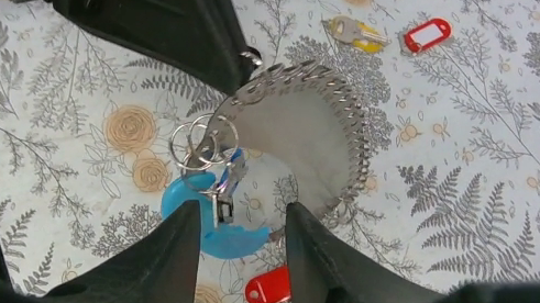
- Sliding the camera sideways to centre the red tag located at (434, 31), which way should it move, left or right?
- Right
- Suppose the image were accidentally flipped horizontally. Would the red-tagged key located at (268, 289) then show up to the left or right of the red tag located at (434, 31)?
- Right
- To crop the red-tagged key located at (268, 289) out of the photo while keeping the red tag located at (434, 31), which edge should you trim from: top or bottom?
- Bottom
